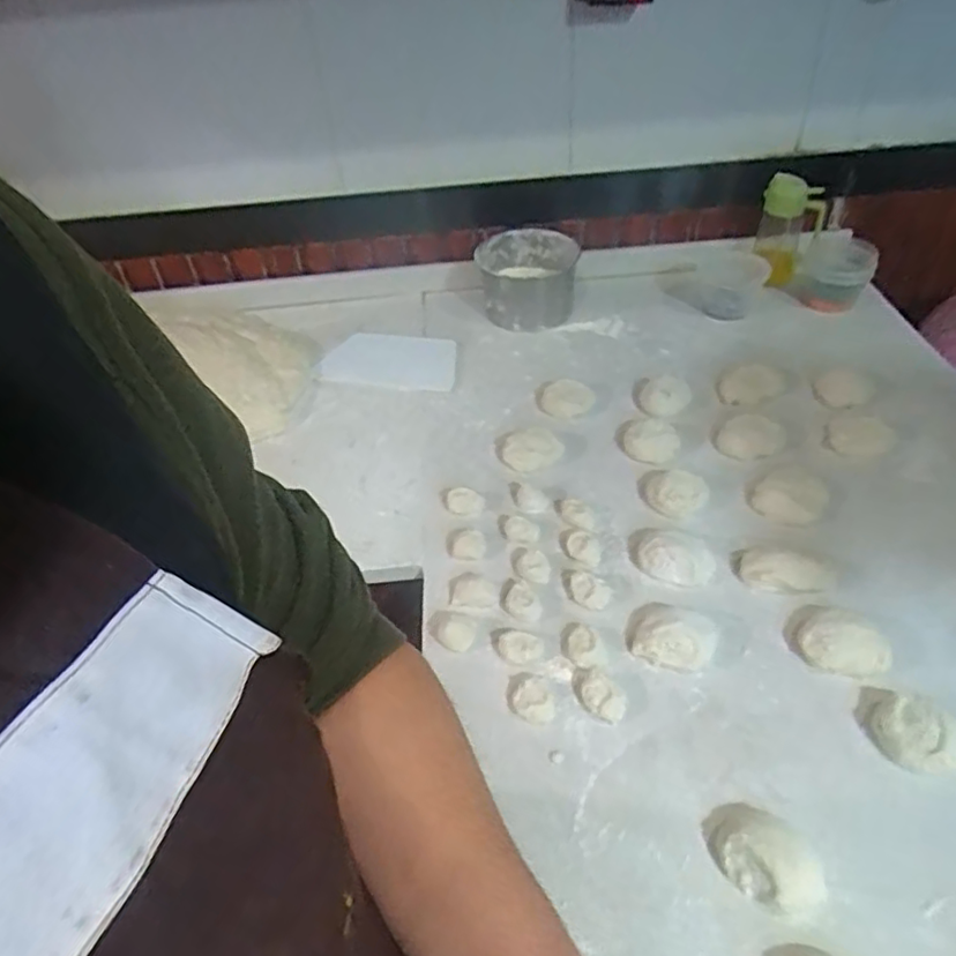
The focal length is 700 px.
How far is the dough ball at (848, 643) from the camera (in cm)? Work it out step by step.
Opposite edges: (796, 629), (892, 659)
Actual size ~ 10.3 cm
Apparent size = sqrt((892 - 796)**2 + (659 - 629)**2) = 101 px
Depth = focal length * actual size / apparent size = 700 * 10.3 / 101 = 71.4 cm
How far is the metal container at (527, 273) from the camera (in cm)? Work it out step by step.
Opposite edges: (473, 255), (580, 255)
Actual size ~ 18.8 cm
Apparent size = 580 - 473 = 107 px
Depth = focal length * actual size / apparent size = 700 * 18.8 / 107 = 123.0 cm
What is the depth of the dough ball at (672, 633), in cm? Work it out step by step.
Opposite edges: (627, 628), (716, 648)
Actual size ~ 9.5 cm
Apparent size = sqrt((716 - 627)**2 + (648 - 628)**2) = 91 px
Depth = focal length * actual size / apparent size = 700 * 9.5 / 91 = 73.1 cm
